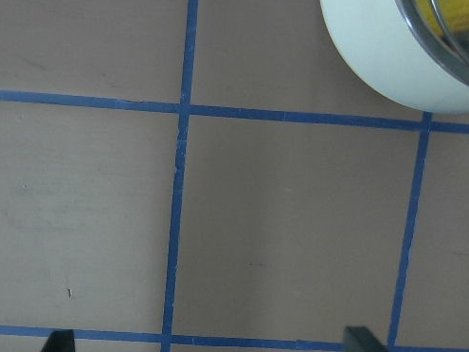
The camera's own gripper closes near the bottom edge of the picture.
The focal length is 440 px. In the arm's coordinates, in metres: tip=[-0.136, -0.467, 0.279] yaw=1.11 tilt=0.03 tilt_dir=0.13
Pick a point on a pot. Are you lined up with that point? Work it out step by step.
Pot: at (397, 13)
Going straight down, the gripper lands at: (178, 201)
Gap right in the picture ≈ 0.146 m
Gap up in the picture ≈ 0.151 m
Picture right, in the arm's axes = (cos(yaw), sin(yaw)) = (cos(1.11), sin(1.11)) = (0.445, 0.896)
Picture up, in the arm's axes = (-sin(yaw), cos(yaw)) = (-0.896, 0.445)
Move = gap right × picture right + gap up × picture up = 0.146 × (0.445, 0.896) + 0.151 × (-0.896, 0.445) = (-0.070, 0.198) m
New position = tip + move = (-0.136, -0.467) + (-0.070, 0.198) = (-0.206, -0.269) m
Length of the move = √((-0.070)² + 0.198²) = 0.210 m
Lined up (within 0.02 m)? 0.210 ≥ 0.02, so no
